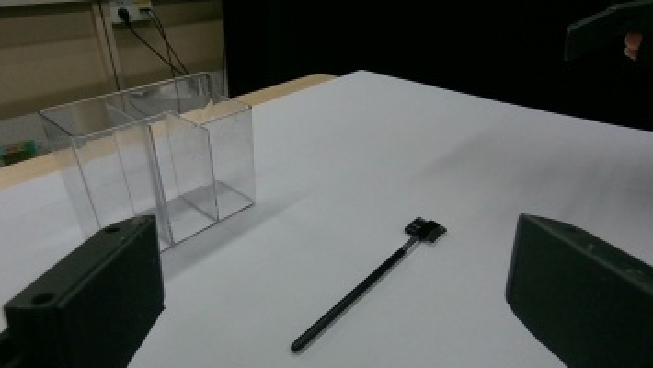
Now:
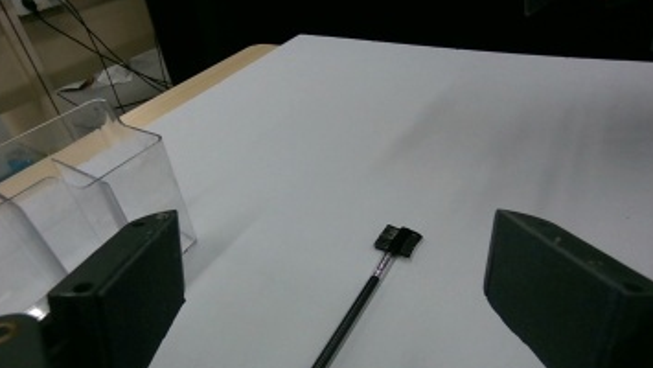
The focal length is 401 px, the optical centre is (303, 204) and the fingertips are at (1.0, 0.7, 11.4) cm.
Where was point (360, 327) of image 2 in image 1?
[385, 284]
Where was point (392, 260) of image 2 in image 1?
[418, 242]
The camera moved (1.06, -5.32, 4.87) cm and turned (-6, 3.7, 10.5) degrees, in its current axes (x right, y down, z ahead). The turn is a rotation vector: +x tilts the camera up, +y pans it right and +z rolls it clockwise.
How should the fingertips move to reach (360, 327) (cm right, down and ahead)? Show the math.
Same point in image 1: (385, 284)
Lens distortion: small
With the camera's turn undone = (385, 284) rotated by (6, -3.7, -10.5) degrees = (367, 227)
Parallax in y = 227 - 327 = -100 px
Pixels from centre = 227 - 204 = 23 px
Depth = (focal length * move down - pixels from centre * move ahead) / parallax = (401 * (-5.32) - 23 * 4.87) / (-100) = (-2133.32 - 112.01) / (-100) = -2245.33 / (-100) = 22.5 cm
Right of the camera = (x - centre x) * depth / focal length = (360 - 303) * 22.5 / 401 = 3.2 cm
Down from the camera = (y - centre y) * depth / focal length = (327 - 204) * 22.5 / 401 = 6.9 cm
From the fingertips = (right, down, depth) - fingertips = (3.2, 6.9, 22.5) - (1.0, 0.7, 11.4) = (2.2, 6.2, 11.1) cm
Between the fingers? no
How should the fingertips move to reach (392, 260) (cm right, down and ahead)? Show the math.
Same point in image 1: (418, 242)
Lens distortion: small
With the camera's turn undone = (418, 242) rotated by (6, -3.7, -10.5) degrees = (391, 181)
Parallax in y = 181 - 260 = -79 px
Pixels from centre = 181 - 204 = -23 px
Depth = (focal length * move down - pixels from centre * move ahead) / parallax = (401 * (-5.32) - (-23) * 4.87) / (-79) = (-2133.32 - (-112.01)) / (-79) = -2021.31 / (-79) = 25.6 cm
Right of the camera = (x - centre x) * depth / focal length = (392 - 303) * 25.6 / 401 = 5.7 cm
Down from the camera = (y - centre y) * depth / focal length = (260 - 204) * 25.6 / 401 = 3.6 cm
From the fingertips = (right, down, depth) - fingertips = (5.7, 3.6, 25.6) - (1.0, 0.7, 11.4) = (4.7, 2.9, 14.2) cm
Between the fingers? no
